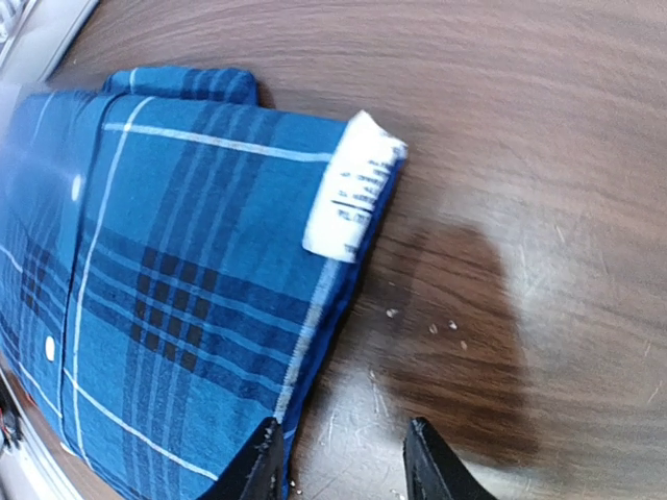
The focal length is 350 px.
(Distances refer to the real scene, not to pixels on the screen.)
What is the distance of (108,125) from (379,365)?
6.57 inches

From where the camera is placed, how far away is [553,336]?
98mm

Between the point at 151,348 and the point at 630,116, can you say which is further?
the point at 151,348

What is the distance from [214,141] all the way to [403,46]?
8.4cm

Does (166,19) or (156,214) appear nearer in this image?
(156,214)

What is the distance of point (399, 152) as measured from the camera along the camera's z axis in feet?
0.359

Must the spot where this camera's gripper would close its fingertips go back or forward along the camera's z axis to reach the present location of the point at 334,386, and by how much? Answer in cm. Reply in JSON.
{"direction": "forward", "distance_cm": 3.4}

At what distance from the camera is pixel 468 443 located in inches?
4.14

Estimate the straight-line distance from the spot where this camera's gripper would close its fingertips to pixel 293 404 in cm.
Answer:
2.6

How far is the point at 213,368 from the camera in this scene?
0.385ft

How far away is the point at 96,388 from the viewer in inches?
5.42

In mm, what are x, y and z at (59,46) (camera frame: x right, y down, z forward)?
(-315, -227, 266)

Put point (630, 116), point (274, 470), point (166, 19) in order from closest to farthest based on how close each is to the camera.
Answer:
1. point (274, 470)
2. point (630, 116)
3. point (166, 19)

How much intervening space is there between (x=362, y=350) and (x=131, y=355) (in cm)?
9.8

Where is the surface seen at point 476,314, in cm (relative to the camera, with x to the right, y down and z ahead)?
(4.5, 2.2, 10.9)

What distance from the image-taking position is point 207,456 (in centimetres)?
11.4

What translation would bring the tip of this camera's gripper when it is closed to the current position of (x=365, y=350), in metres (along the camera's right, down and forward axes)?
(0.008, -0.018, 0.031)

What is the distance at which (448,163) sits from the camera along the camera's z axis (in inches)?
4.57

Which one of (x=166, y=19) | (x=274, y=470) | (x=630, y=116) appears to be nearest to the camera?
(x=274, y=470)

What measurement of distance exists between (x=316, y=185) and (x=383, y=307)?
0.048m

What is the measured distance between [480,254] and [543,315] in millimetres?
29

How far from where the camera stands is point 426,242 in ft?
0.385

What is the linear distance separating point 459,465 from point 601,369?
0.217ft

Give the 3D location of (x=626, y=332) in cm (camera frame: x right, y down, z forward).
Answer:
(9.5, 2.8, 8.7)

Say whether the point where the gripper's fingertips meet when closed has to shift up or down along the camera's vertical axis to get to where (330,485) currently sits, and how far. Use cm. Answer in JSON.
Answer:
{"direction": "down", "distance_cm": 4.4}

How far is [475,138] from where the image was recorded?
113mm
